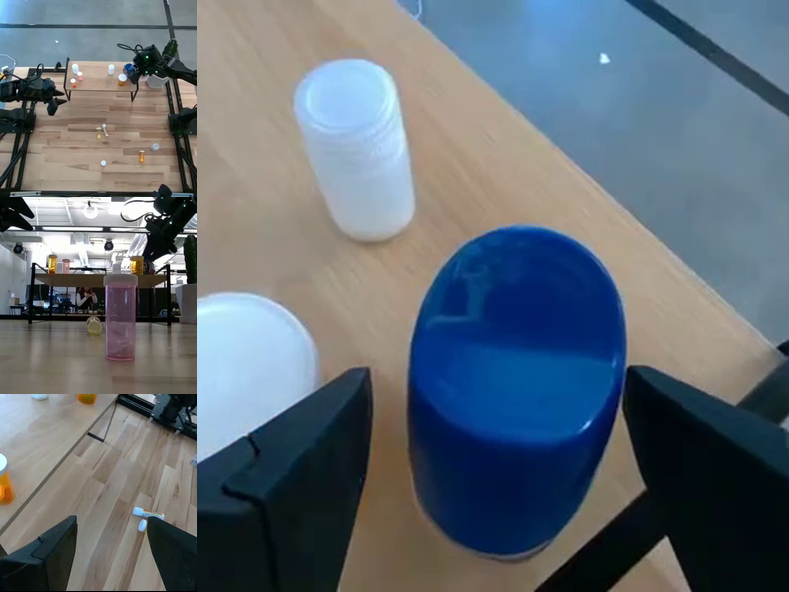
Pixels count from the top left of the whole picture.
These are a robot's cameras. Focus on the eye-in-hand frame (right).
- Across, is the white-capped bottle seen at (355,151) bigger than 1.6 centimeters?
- yes
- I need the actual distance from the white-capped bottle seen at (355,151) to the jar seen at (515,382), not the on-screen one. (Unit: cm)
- 10.0 centimeters
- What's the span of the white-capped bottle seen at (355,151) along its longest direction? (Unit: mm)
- 65 millimeters
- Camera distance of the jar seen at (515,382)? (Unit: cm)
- 9.3 centimeters
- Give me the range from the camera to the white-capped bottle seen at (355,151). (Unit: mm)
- 162 millimeters
